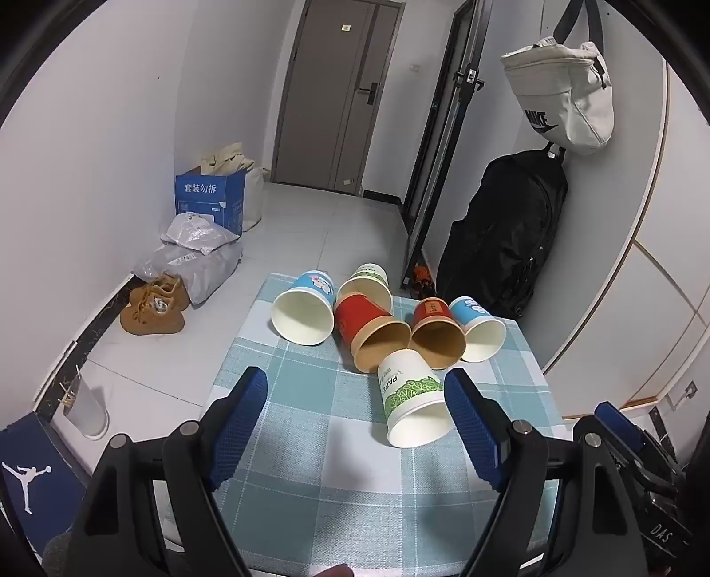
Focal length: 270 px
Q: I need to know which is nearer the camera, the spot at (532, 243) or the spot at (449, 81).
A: The spot at (532, 243)
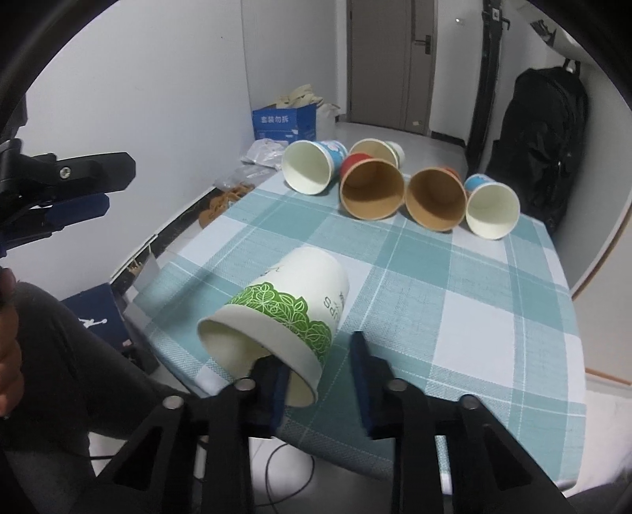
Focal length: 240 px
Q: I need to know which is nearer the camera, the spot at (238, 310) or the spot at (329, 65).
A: The spot at (238, 310)
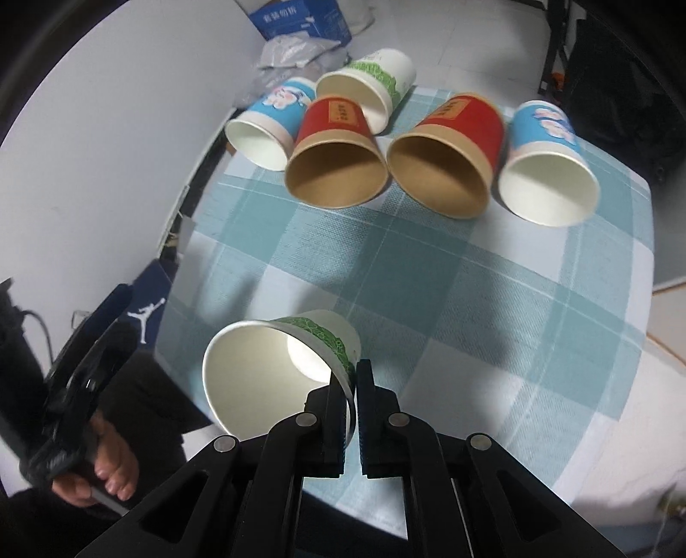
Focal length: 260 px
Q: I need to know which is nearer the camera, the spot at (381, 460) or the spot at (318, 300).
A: The spot at (381, 460)
